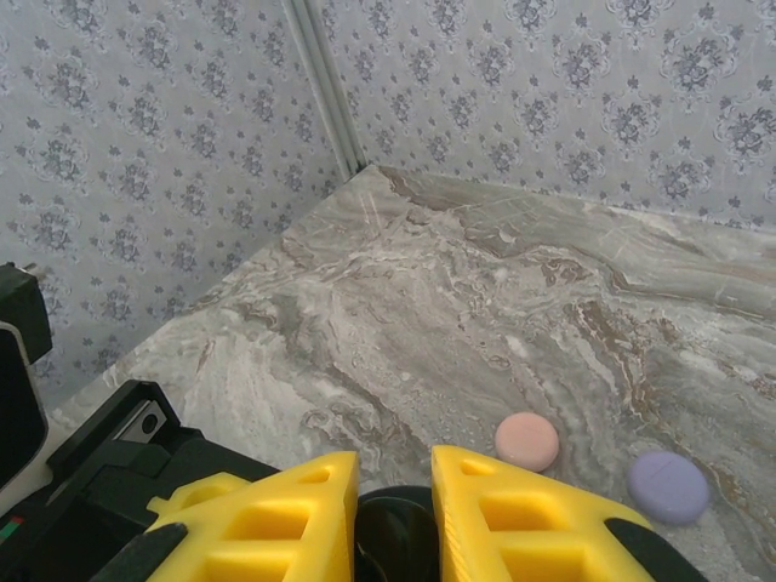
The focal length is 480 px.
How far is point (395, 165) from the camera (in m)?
0.843
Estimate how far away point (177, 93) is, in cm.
64.4
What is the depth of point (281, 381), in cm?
51.7
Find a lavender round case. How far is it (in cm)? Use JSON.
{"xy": [668, 485], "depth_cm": 32.4}
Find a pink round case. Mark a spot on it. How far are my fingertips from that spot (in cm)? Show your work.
Where the fingertips would meet: pixel (394, 470), depth ≈ 9.3 cm
Pink round case: pixel (528, 440), depth ≈ 37.5 cm
Forward = object depth − fingertip depth = 37.5 − 9.3 = 28.2 cm
Right of the fingertips ≈ 10.9 cm
Down from the fingertips ≈ 8.3 cm
Total distance = √(forward² + right² + down²) = √(28.2² + 10.9² + 8.3²) = 31.4 cm
